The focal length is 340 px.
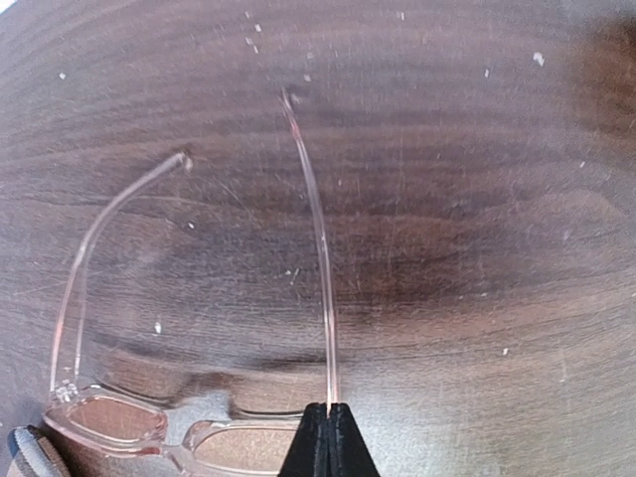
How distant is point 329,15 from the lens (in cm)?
13.8

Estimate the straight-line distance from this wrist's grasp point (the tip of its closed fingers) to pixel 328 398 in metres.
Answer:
0.05

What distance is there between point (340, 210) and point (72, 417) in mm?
216

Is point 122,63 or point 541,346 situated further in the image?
point 122,63

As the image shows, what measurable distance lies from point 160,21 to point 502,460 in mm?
297

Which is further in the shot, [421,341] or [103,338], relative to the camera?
[103,338]

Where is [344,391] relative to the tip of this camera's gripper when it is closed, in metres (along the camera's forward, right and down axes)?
(0.043, 0.008, 0.012)

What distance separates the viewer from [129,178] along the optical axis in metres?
0.15

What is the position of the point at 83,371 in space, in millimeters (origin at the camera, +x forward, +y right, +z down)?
(155, -142, 80)

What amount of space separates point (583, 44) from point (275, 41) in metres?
0.16

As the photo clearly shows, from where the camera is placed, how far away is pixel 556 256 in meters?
0.12

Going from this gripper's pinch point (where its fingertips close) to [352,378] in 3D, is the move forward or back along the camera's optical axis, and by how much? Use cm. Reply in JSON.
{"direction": "forward", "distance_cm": 4.2}

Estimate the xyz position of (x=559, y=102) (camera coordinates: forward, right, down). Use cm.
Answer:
(12.3, 11.1, -6.3)

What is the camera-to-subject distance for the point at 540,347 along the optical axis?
12.3cm

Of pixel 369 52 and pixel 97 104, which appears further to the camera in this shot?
pixel 97 104

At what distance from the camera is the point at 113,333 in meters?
0.15

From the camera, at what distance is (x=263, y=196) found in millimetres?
140

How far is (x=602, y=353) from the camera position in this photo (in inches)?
4.64

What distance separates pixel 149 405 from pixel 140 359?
0.089 ft

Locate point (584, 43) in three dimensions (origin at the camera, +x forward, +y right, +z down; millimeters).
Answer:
(120, 138, -102)

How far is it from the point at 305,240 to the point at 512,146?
9.8 cm

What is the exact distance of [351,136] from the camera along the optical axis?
136 millimetres

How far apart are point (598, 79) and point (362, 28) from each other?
0.12 metres

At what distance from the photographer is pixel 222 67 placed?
0.474 feet

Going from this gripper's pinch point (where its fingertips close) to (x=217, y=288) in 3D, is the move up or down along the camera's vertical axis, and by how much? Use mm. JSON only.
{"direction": "up", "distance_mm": 31}
